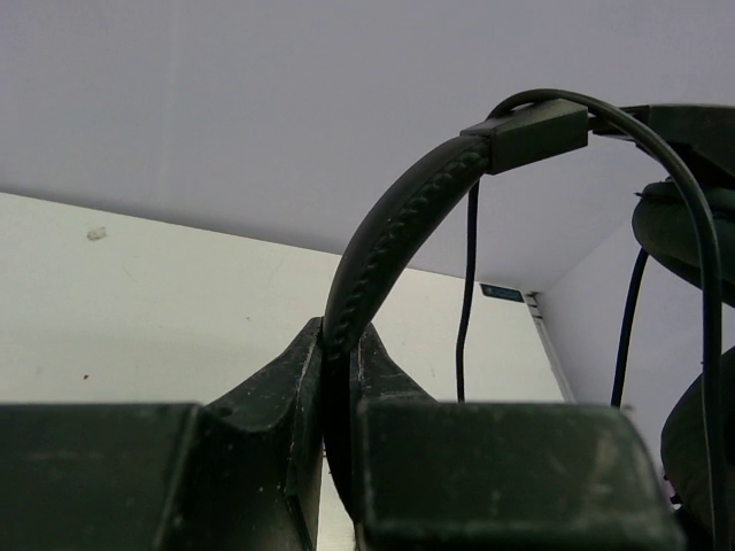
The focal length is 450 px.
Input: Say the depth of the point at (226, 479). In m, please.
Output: 0.044 metres
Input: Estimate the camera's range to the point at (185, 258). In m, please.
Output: 0.721 metres
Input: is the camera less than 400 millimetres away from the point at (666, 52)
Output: No
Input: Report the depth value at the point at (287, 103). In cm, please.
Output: 61.3 centimetres
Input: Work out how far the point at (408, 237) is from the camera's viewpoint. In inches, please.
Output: 4.4 inches
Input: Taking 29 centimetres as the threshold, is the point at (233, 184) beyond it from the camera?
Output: Yes
